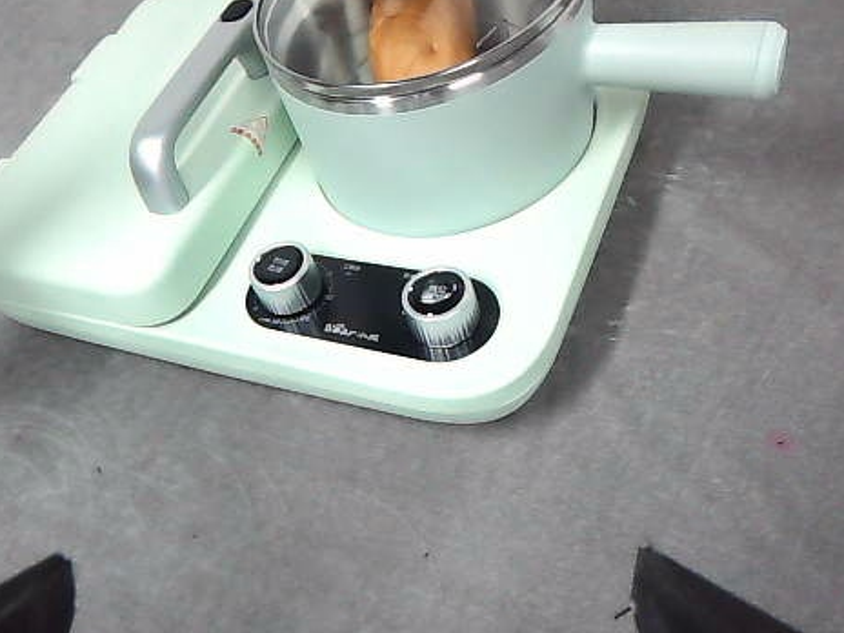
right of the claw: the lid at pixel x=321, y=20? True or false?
false

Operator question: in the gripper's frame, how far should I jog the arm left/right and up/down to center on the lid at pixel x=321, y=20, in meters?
The gripper should go 0.02 meters to the left and 0.09 meters up.

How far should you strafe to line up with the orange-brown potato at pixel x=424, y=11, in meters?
0.03 meters to the right, roughly.

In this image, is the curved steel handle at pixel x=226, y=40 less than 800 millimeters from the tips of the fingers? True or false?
true

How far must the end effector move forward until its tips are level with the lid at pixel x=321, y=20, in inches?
14 inches in the pointing direction.

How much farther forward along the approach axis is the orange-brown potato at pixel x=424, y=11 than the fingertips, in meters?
Still 0.31 meters.

